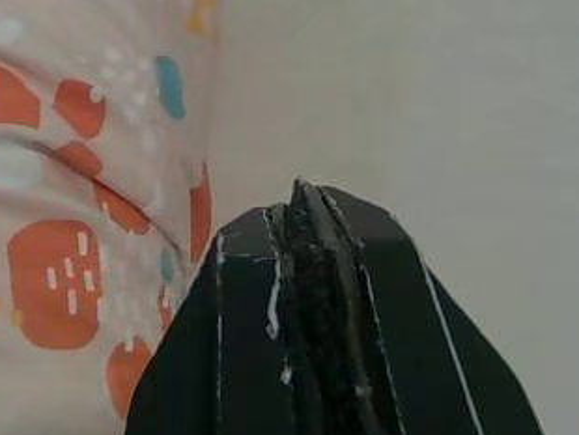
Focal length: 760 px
the spot at pixel (8, 396) camera depth ... 18.2 cm
distance from camera to the spot at pixel (445, 165) ... 29.1 cm
camera-to-spot at pixel (505, 43) distance ... 31.3 cm
greater camera distance (the spot at pixel (240, 361), the spot at pixel (4, 417)) ... the spot at pixel (4, 417)
